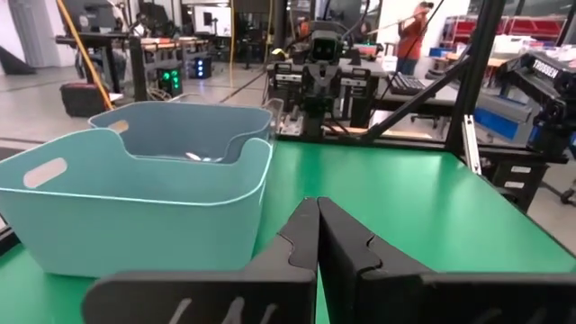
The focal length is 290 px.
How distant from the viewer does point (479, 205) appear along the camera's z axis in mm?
538

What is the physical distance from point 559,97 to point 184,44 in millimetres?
4379

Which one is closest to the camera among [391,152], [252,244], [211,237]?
[211,237]

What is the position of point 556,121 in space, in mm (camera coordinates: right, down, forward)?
(693, -111, 751)

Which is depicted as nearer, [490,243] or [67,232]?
[67,232]

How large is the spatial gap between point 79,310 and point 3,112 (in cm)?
442.3

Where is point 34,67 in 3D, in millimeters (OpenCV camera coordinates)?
(-4182, -1579, 4712)

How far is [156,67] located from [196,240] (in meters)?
4.112

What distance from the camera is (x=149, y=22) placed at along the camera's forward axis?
400.7 centimetres

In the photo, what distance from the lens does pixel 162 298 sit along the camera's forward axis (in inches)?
1.40

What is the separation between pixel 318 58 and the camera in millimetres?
543

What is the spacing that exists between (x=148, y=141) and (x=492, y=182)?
900 millimetres

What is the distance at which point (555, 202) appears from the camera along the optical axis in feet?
7.306

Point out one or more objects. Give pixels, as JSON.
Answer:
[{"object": "person", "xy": [416, 36]}]

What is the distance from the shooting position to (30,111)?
3430 mm

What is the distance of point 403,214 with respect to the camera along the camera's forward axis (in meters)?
0.500

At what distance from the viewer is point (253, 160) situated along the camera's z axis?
1.352 feet

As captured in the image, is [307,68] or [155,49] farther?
[155,49]
